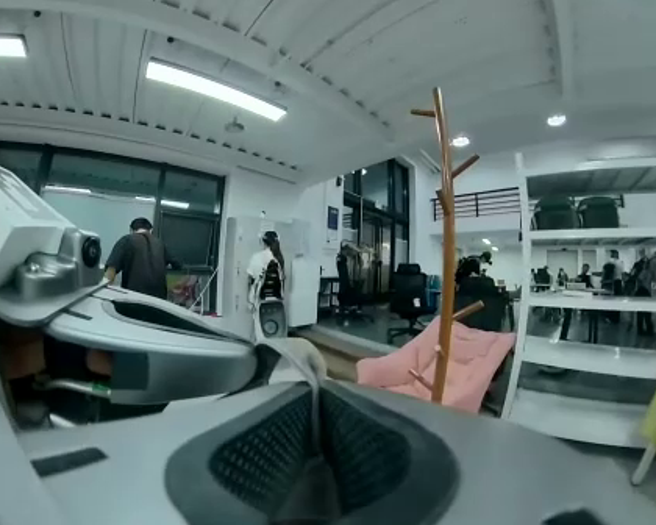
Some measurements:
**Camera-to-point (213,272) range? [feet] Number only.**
10.7

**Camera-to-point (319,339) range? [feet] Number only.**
9.7

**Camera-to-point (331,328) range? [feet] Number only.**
11.2

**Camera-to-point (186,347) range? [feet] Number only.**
0.3

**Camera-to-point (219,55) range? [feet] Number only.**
4.6

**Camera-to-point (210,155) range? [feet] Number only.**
9.2

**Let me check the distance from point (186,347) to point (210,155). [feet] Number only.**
11.3

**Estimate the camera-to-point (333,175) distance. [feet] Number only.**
10.8

